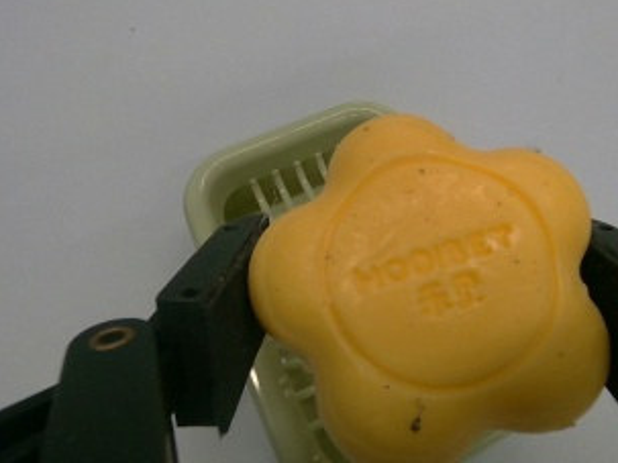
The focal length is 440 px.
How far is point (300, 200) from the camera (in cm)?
17.0
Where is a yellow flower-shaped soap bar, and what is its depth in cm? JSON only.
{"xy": [417, 286], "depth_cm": 6.7}
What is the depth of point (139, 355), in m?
0.061
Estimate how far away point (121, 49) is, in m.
0.214
